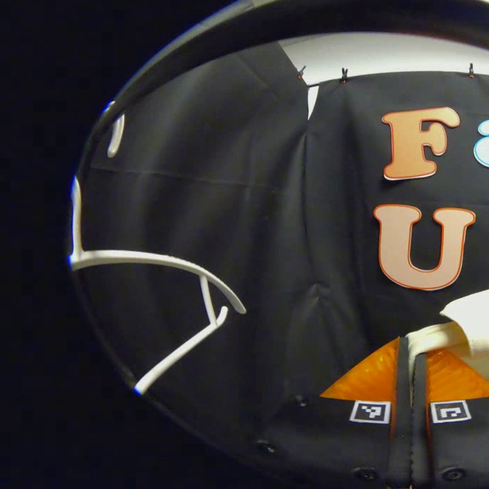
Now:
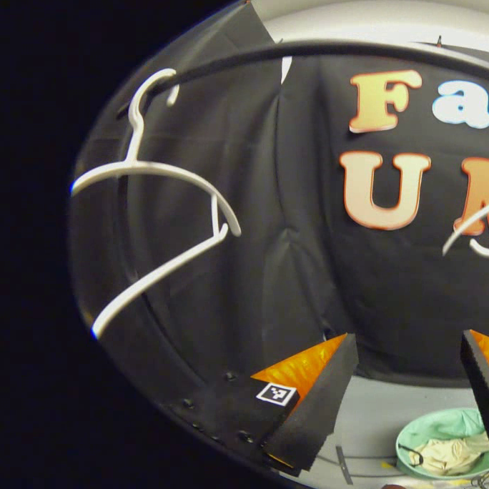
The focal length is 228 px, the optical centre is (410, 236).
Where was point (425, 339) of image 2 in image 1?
hidden
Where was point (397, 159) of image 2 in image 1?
[438, 214]
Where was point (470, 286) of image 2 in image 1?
out of view
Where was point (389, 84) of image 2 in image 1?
[425, 123]
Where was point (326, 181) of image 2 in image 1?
[359, 234]
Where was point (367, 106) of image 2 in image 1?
[402, 149]
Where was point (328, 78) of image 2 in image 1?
[358, 115]
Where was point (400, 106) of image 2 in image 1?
[438, 149]
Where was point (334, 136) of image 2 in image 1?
[367, 183]
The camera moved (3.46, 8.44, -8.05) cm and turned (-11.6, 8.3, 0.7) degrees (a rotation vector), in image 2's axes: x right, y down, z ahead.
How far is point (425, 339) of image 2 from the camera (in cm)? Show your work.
In image 1: hidden, so can't triangulate
Depth ~ 107.2 cm
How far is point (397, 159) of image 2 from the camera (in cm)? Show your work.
In image 1: (438, 214)
Lens distortion: too large to triangulate
Depth ~ 83.9 cm
